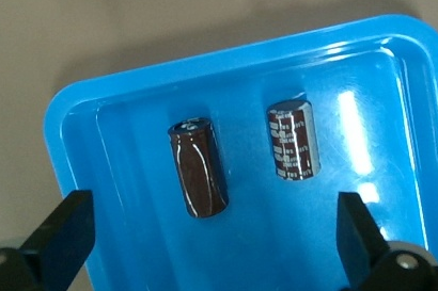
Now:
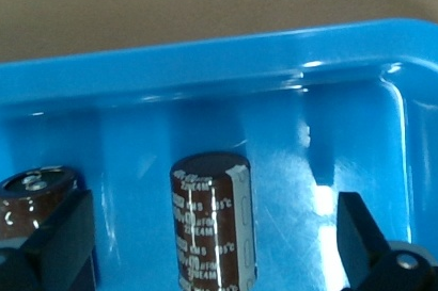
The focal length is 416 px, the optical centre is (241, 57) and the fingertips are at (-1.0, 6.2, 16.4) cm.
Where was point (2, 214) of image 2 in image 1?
[176, 142]
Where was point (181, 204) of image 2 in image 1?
[275, 127]
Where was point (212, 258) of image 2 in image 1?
[295, 155]
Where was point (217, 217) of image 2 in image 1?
[296, 132]
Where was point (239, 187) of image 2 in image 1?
[307, 115]
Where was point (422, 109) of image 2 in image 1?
[405, 63]
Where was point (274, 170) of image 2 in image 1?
[323, 108]
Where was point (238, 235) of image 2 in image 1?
[309, 141]
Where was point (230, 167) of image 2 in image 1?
[301, 105]
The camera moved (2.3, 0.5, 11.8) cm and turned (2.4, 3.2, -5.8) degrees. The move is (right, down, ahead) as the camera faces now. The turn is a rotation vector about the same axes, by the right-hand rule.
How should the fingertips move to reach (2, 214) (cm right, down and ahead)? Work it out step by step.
Same point in image 1: (176, 142)
Lens distortion: small
Without the rotation = (176, 142) rotated by (-2.4, -3.2, 5.8) degrees = (142, 153)
Parallax in x = 142 − 2 = 140 px
Pixels from centre = 142 − 241 = -99 px
Depth = (focal length × move right − pixels from centre × move ahead) ÷ parallax = (416 × 2.3 − (-99) × 11.8) ÷ 140 = (956.8 − (-1168.2)) ÷ 140 = 2125 ÷ 140 = 15.2 cm
Right of the camera ≈ -8.9 cm
Down from the camera ≈ 5.8 cm
From the fingertips = (right, down, depth) − fingertips = (-8.9, 5.8, 15.2) − (-1.0, 6.2, 16.4) = (-7.9, -0.4, -1.2) cm
Would closing now pinch that exact spot? no
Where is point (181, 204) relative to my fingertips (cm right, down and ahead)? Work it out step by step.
Same point in image 1: (275, 127)
Lens distortion: small
Without the rotation = (275, 127) rotated by (-2.4, -3.2, 5.8) degrees = (244, 147)
Parallax in x = 244 − 181 = 63 px
Pixels from centre = 244 − 241 = 3 px
Depth = (focal length × move right − pixels from centre × move ahead) ÷ parallax = (416 × 2.3 − 3 × 11.8) ÷ 63 = (956.8 − 35.4) ÷ 63 = 921.4 ÷ 63 = 14.6 cm
Right of the camera = (x − centre x) × depth ÷ focal length = (181 − 241) × 14.6 ÷ 416 = -2.1 cm
Down from the camera = (y − centre y) × depth ÷ focal length = (204 − 57) × 14.6 ÷ 416 = 5.2 cm
From the fingertips = (right, down, depth) − fingertips = (-2.1, 5.2, 14.6) − (-1.0, 6.2, 16.4) = (-1.1, -1.0, -1.8) cm
Would closing now pinch that exact spot? maybe
